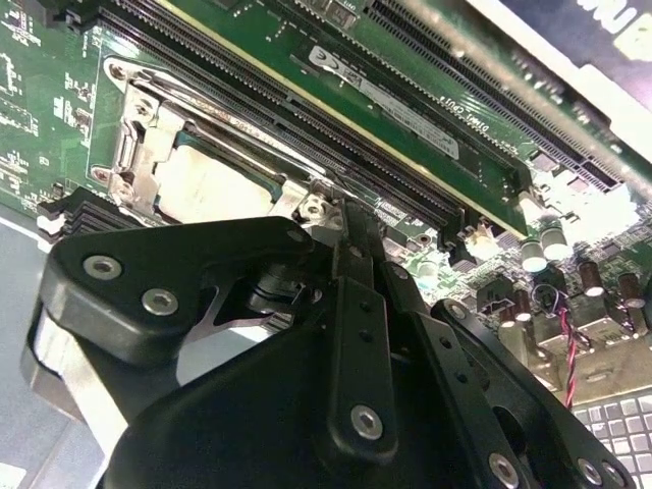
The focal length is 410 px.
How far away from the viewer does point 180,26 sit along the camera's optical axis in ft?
0.383

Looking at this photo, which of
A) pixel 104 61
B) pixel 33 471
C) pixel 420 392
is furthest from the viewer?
pixel 33 471

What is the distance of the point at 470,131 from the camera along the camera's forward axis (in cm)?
12.4

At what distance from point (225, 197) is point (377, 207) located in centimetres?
6.0

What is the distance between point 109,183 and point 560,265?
191 mm

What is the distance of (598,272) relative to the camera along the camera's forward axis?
15.2 centimetres

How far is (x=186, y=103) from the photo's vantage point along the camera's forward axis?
0.137 metres

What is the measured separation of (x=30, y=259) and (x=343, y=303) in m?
0.192

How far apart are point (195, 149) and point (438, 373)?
11.2 centimetres

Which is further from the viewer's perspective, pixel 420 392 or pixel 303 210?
pixel 303 210

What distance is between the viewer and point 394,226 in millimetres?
163

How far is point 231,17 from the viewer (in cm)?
9.2

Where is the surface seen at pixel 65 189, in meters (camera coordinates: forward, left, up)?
(0.189, 0.123, 0.024)

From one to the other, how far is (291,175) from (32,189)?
13.8 cm

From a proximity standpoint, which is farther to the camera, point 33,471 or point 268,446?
point 33,471

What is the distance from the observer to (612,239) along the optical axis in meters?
0.145

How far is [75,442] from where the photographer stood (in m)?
0.177

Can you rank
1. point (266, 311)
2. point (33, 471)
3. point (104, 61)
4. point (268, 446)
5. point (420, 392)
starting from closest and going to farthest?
point (268, 446) < point (420, 392) < point (266, 311) < point (104, 61) < point (33, 471)

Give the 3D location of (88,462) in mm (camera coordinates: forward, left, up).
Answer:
(175, 104, -97)

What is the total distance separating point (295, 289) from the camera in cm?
11.4

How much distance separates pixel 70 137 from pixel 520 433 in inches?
7.37

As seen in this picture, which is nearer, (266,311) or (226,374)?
(226,374)

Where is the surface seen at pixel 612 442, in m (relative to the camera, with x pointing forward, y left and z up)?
(0.145, -0.105, -0.073)
